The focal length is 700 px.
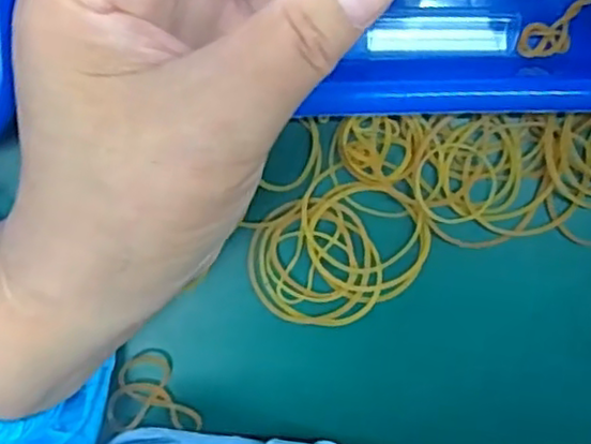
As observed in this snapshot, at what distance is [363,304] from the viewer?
0.272 metres

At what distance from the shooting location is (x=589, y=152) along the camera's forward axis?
0.261 metres

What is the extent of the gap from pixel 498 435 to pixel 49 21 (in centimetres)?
23.2

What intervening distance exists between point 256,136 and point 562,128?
0.467 ft

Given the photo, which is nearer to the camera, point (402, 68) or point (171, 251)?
point (171, 251)

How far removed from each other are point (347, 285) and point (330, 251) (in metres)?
0.015

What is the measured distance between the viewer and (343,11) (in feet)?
0.538

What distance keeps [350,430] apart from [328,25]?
181mm

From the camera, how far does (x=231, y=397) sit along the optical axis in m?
0.284

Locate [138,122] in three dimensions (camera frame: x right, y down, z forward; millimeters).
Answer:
(-34, -22, 159)

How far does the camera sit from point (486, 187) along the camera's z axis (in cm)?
26.7

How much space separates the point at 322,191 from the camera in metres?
0.266

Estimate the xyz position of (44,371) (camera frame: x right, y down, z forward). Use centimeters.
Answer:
(-6.8, 4.0, 20.3)

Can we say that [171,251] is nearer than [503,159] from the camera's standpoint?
Yes

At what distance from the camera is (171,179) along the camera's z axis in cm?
16.0

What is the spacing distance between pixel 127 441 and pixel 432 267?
0.129 m

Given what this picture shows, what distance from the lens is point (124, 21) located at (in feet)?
0.521

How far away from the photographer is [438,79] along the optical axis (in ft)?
0.826

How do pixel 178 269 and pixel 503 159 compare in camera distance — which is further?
pixel 503 159

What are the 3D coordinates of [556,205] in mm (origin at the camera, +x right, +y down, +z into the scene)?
(102, -6, 269)

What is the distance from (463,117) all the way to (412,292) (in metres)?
0.073

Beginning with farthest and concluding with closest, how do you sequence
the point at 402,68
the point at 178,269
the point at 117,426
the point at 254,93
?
the point at 117,426
the point at 402,68
the point at 178,269
the point at 254,93

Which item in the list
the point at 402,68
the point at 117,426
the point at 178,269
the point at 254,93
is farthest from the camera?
the point at 117,426
